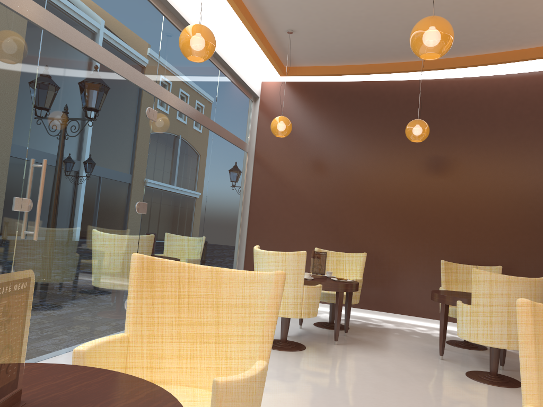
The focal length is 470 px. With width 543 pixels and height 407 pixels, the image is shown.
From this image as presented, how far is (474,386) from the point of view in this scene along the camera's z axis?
13.4 feet

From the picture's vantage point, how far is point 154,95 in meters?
4.99

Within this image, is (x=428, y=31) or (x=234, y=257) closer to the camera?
(x=428, y=31)

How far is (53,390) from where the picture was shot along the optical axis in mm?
1286

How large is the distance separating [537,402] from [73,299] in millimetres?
3539

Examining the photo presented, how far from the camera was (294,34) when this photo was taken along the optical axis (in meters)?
6.67

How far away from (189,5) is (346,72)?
10.2 feet

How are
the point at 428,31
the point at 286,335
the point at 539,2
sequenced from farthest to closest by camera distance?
the point at 539,2
the point at 286,335
the point at 428,31

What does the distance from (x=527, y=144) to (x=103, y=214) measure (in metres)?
5.75

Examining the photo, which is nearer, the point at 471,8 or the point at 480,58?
the point at 471,8

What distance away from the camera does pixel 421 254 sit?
7.20 metres

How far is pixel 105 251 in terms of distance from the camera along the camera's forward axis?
14.4ft

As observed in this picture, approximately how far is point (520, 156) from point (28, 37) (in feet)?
20.6

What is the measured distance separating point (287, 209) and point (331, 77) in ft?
7.74

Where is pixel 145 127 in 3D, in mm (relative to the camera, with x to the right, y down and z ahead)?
(-1312, -789, 4878)

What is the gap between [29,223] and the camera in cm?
346

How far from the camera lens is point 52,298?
3748 mm

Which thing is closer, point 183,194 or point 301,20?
point 183,194

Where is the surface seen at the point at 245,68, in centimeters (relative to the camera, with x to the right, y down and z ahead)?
(-41, -213, 741)

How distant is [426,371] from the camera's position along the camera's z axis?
175 inches

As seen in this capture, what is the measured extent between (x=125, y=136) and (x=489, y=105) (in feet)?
17.4

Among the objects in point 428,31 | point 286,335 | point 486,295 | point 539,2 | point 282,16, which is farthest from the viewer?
point 282,16

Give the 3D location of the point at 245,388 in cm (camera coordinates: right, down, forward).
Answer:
(-9, 62, 158)
